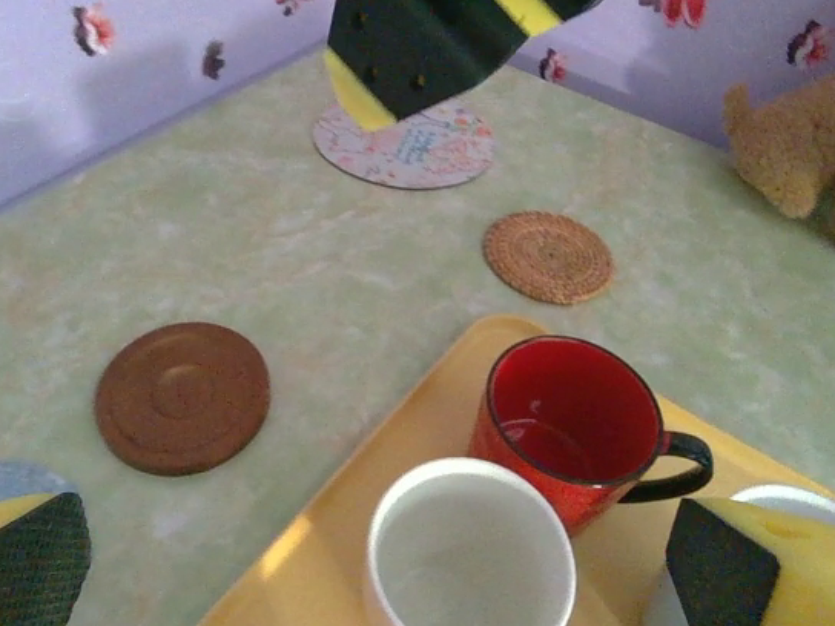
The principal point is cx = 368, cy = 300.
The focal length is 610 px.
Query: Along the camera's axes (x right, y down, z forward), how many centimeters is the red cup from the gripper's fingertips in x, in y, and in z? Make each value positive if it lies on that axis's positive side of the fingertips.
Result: [12.1, 4.1, 27.1]
